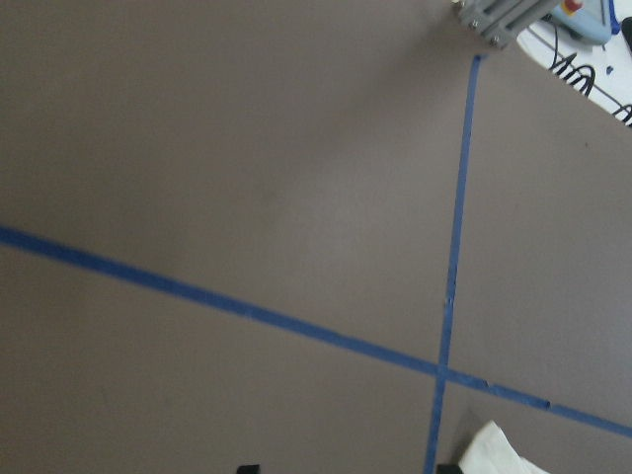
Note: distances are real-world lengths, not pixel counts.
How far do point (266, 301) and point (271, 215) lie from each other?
6.1 centimetres

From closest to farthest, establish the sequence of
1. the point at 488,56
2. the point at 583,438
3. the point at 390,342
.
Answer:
1. the point at 390,342
2. the point at 583,438
3. the point at 488,56

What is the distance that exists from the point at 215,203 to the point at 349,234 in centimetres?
10.5

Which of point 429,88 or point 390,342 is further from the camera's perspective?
point 429,88

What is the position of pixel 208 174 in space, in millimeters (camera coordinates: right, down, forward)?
(-73, -44, 311)

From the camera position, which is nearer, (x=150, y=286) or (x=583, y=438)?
(x=150, y=286)

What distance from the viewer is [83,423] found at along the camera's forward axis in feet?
0.790

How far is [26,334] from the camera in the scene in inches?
9.39

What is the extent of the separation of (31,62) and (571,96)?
0.571 meters

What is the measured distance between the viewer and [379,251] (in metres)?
0.363

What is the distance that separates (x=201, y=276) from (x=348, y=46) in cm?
24.7

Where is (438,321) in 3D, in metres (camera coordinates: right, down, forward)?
(0.099, 0.066, 0.373)

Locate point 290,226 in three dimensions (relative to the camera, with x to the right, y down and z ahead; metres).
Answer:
(-0.018, -0.009, 0.331)

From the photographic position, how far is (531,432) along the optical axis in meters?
0.387

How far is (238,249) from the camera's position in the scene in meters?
0.307

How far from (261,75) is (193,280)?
17.0 centimetres

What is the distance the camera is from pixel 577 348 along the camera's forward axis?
0.446 metres

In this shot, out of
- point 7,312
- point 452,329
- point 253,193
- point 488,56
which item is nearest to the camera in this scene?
point 7,312

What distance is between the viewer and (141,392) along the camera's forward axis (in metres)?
0.257

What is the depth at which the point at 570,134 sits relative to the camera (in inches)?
21.28

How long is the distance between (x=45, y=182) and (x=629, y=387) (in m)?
0.553

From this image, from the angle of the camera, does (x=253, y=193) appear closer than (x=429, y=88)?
Yes

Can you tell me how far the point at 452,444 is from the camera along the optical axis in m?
0.346
